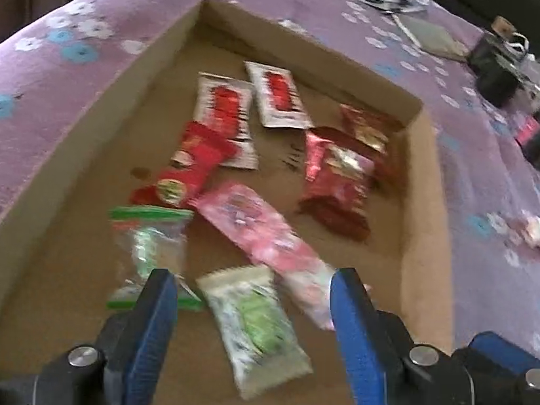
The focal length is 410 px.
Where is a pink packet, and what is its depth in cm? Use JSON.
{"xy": [260, 229], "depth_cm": 19.7}
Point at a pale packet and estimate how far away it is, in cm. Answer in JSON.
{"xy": [257, 331], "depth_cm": 16.4}
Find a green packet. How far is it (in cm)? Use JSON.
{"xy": [149, 255], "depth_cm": 17.0}
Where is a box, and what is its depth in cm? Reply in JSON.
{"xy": [430, 229], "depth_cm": 23.5}
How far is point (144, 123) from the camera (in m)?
0.239
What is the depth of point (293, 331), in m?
0.173
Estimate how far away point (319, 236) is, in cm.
23.0
